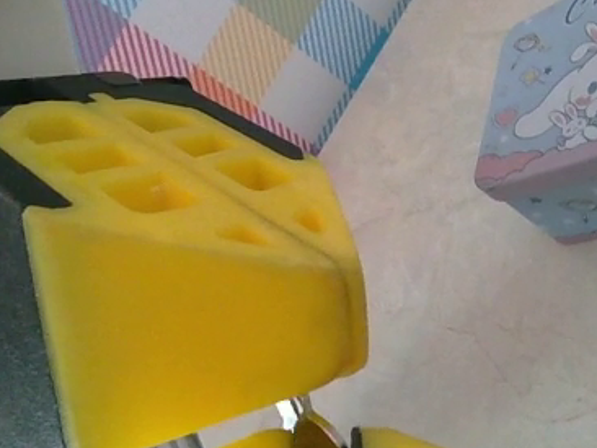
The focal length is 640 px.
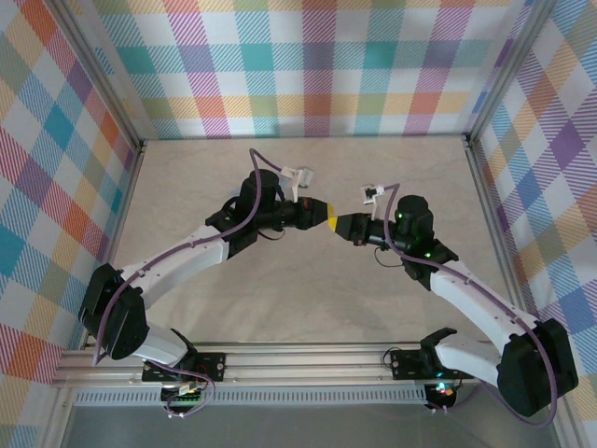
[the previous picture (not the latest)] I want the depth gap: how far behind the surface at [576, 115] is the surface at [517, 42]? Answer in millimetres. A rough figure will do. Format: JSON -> {"value_mm": 72}
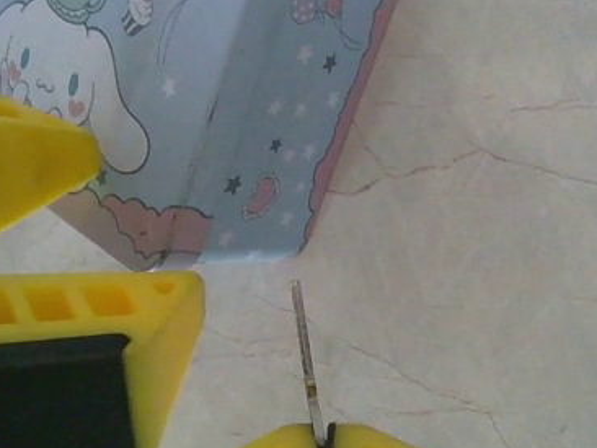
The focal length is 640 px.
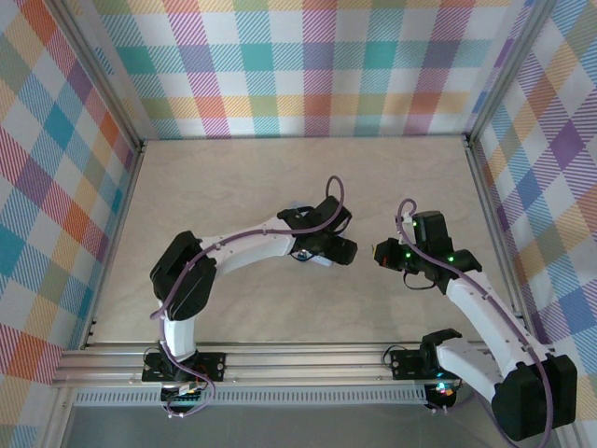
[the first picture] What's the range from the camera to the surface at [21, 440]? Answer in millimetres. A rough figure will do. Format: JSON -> {"value_mm": 95}
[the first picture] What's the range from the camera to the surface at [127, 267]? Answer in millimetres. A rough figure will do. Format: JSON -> {"value_mm": 76}
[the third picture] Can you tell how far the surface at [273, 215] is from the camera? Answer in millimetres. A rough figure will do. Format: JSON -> {"value_mm": 227}
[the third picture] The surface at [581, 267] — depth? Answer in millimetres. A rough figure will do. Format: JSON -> {"value_mm": 192}
